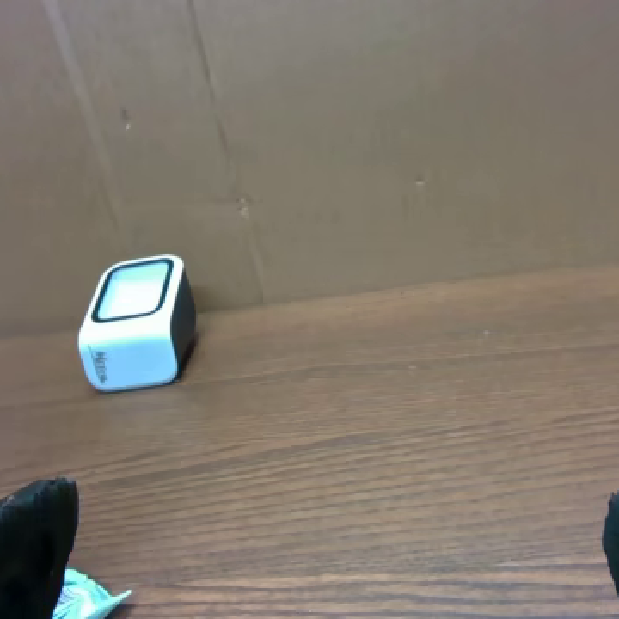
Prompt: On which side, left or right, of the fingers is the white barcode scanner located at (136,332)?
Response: left

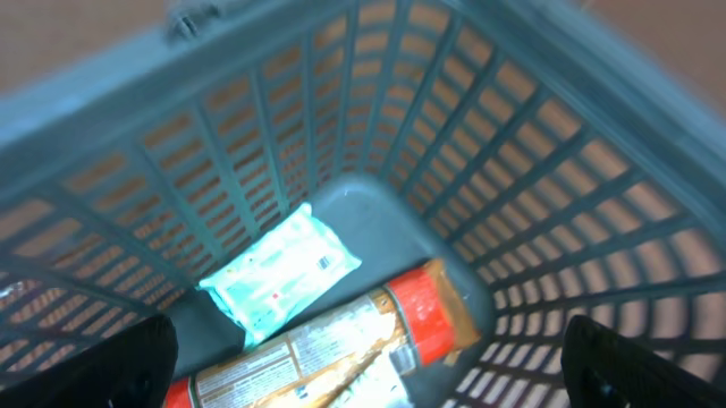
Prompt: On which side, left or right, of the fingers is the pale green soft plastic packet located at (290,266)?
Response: left

